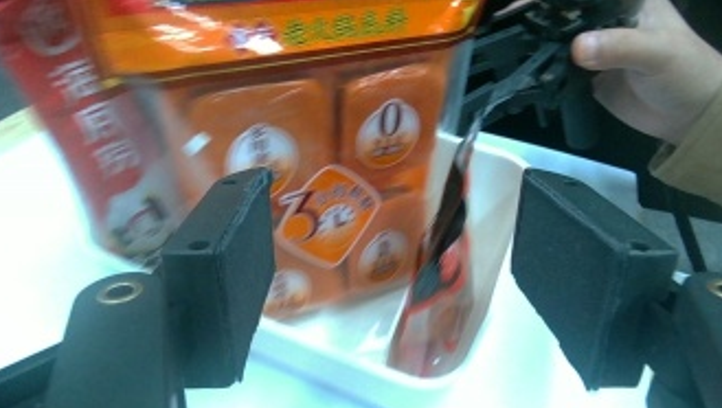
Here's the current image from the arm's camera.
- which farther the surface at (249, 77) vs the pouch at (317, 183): the pouch at (317, 183)
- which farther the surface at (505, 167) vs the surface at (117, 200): the surface at (505, 167)
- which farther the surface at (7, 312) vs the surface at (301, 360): the surface at (7, 312)
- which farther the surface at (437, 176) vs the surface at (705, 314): the surface at (437, 176)
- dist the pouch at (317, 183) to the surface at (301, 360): 92 millimeters
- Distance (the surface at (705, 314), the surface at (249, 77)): 176 millimeters
